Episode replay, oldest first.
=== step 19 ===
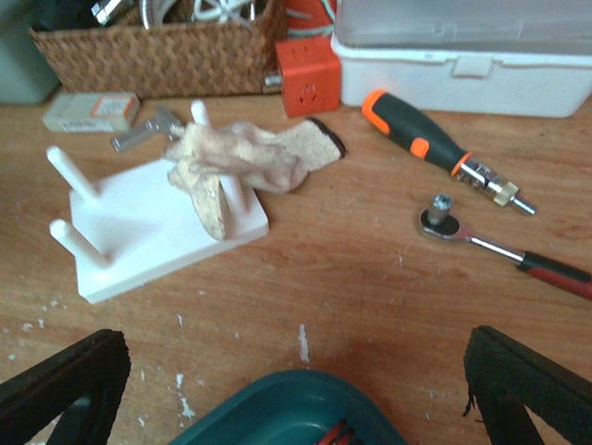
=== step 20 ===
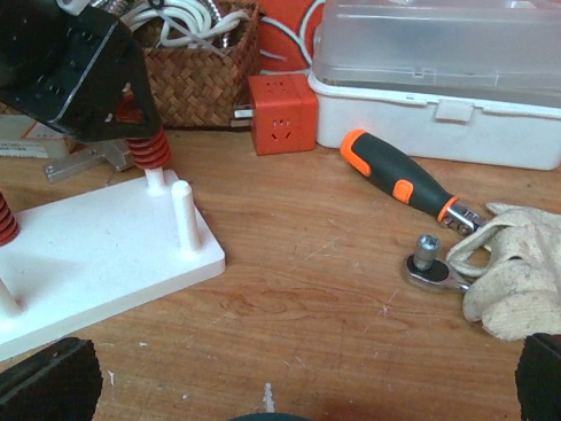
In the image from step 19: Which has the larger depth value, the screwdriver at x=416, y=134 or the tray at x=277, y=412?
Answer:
screwdriver
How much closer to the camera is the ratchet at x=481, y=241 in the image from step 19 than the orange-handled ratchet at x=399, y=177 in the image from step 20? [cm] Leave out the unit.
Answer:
9.2
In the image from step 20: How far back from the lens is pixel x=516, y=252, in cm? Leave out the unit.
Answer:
29.2
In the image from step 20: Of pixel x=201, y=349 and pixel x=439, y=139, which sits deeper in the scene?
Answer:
pixel x=439, y=139
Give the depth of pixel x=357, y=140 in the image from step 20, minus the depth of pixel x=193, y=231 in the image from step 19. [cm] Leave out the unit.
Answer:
10.0
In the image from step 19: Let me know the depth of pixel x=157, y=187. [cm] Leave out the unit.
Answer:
33.5
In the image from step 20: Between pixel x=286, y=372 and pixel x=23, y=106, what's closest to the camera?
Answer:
pixel x=23, y=106
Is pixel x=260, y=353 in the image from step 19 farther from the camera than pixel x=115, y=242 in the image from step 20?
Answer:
No.
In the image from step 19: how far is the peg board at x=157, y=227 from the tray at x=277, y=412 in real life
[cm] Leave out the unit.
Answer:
17.9
